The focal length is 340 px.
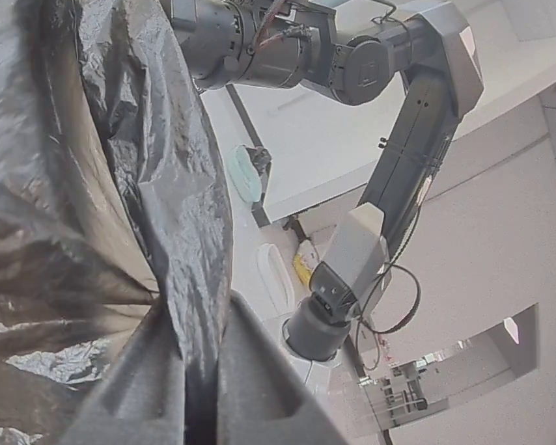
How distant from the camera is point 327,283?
0.500 meters

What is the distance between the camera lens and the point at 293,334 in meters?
0.524

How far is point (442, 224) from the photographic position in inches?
142.68

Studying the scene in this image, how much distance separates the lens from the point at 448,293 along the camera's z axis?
3847 millimetres

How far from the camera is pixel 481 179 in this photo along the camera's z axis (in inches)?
134.94

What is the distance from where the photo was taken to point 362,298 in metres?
0.495

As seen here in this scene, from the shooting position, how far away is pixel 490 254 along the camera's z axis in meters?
3.616

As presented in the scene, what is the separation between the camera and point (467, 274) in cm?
373.9
